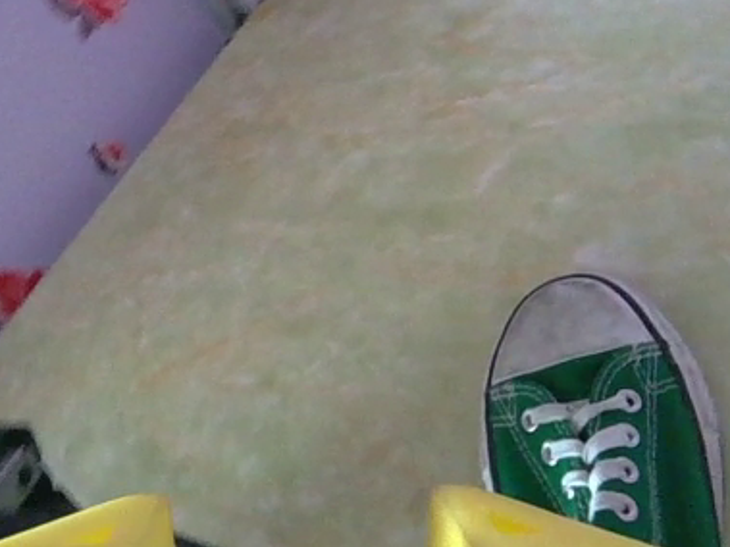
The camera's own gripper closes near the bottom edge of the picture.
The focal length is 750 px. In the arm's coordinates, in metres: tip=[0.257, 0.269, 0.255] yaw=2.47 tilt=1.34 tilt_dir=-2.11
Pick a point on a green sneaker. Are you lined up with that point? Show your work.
Green sneaker: pixel (599, 422)
Where the gripper would land if it went straight down: below the image
Error right in the image ~ 0.022 m
Error up in the image ~ 0.123 m
Image right, in the arm's axes = (cos(yaw), sin(yaw)) = (cos(2.47), sin(2.47)) = (-0.783, 0.622)
Image up, in the arm's axes = (-sin(yaw), cos(yaw)) = (-0.622, -0.783)
Move = error right * image right + error up * image up = 0.022 * (-0.783, 0.622) + 0.123 * (-0.622, -0.783) = (-0.094, -0.083) m
Target = tip + move = (0.257, 0.269) + (-0.094, -0.083) = (0.163, 0.186) m
Distance to move = sqrt((-0.094)**2 + (-0.083)**2) = 0.125 m
Lined up (within 0.02 m)? 0.125 >= 0.02, so no
